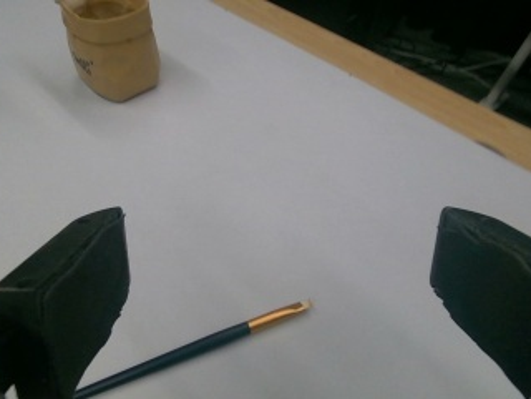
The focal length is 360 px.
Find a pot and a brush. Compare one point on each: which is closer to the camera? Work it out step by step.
Pot: pixel (113, 50), depth ~ 29.9 cm
Brush: pixel (211, 341), depth ~ 20.0 cm
Depths: 20.0 < 29.9
Answer: brush
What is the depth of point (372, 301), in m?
0.23
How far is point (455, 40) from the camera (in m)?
1.78
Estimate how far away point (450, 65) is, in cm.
171.9
